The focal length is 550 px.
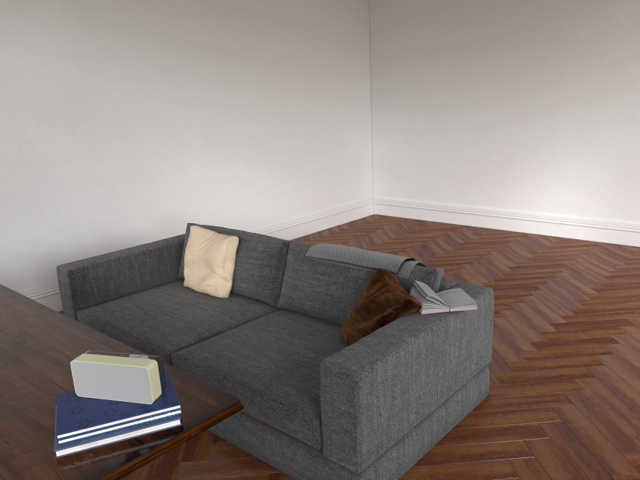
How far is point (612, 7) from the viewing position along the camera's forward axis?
18.2ft

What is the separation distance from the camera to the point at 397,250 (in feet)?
20.2

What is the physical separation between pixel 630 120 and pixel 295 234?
3.87 m

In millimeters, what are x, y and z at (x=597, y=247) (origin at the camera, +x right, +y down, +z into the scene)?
(2962, -46, 5908)

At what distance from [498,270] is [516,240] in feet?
3.88

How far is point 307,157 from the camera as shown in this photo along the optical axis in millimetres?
6902

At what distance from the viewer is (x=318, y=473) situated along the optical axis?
241 centimetres

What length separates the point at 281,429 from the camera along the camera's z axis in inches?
99.0

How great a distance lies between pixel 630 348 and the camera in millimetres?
3639

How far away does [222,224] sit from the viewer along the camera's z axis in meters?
6.04

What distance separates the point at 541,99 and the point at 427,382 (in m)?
4.72

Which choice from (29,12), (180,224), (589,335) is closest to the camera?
(589,335)

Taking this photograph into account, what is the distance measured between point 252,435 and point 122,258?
190 cm

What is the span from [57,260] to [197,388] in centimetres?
343

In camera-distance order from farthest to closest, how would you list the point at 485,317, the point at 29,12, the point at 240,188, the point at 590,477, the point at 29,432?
the point at 240,188
the point at 29,12
the point at 485,317
the point at 590,477
the point at 29,432

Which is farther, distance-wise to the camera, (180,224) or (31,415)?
(180,224)

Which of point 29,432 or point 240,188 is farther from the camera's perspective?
point 240,188

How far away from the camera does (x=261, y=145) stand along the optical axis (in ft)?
20.7

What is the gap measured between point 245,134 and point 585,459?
4.66 meters

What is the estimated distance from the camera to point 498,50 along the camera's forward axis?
6386 millimetres

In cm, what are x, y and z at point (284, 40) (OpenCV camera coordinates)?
(-41, -241, 633)

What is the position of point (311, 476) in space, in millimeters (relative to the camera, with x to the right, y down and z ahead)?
(-37, 992, 2449)
